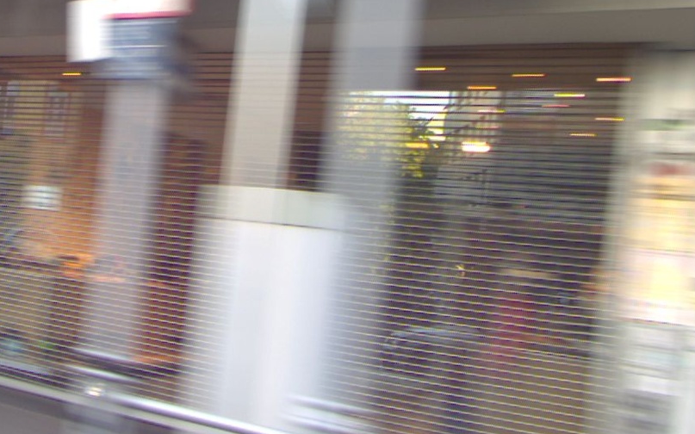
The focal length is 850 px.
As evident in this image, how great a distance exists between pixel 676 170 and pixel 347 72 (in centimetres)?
223

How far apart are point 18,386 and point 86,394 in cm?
61

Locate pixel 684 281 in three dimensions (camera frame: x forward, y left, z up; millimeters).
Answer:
(5618, -1937, -381)

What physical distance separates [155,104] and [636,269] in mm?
3719

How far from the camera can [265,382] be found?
2.99 metres

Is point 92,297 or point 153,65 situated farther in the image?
point 92,297

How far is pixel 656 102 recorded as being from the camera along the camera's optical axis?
5708 millimetres

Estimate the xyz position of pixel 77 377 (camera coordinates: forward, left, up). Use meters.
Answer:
(7.24, 2.40, -1.38)

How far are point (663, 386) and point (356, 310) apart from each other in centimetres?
361

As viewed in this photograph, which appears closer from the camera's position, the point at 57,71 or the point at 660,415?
the point at 660,415

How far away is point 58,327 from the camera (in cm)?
786

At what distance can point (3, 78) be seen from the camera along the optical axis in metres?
8.18

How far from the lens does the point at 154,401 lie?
24.7 ft

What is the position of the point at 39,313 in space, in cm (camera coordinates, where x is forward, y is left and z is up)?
(770, 293, -88)

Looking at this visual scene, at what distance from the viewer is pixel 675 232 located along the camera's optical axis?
5.69m

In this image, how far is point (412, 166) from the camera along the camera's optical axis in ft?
19.8

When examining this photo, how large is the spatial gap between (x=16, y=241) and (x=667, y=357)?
19.9 ft

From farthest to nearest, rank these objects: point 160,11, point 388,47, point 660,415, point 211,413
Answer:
point 211,413 → point 660,415 → point 160,11 → point 388,47

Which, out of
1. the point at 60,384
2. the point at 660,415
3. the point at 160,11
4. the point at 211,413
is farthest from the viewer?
the point at 211,413

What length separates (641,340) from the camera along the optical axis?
18.7 feet

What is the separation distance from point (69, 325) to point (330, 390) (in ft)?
17.8

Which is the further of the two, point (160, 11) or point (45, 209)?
point (45, 209)

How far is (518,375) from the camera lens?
6363 millimetres
